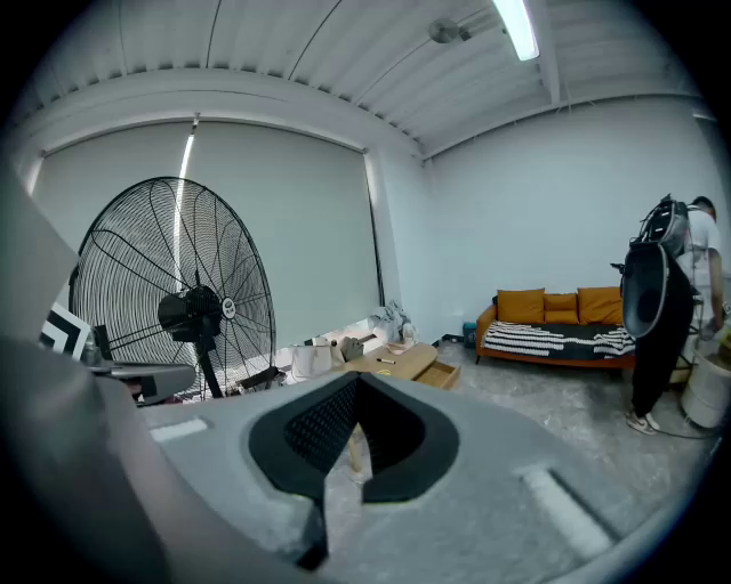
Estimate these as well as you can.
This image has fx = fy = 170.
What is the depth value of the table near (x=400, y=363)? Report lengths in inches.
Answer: Roughly 44in from the viewpoint.
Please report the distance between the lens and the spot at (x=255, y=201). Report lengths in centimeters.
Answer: Around 106cm.
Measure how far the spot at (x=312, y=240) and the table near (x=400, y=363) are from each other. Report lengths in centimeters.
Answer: I get 117cm.
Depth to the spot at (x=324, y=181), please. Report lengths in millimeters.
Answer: Approximately 1434mm.
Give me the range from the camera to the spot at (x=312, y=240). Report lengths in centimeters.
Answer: Around 137cm.
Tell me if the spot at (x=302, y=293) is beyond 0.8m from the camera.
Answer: yes
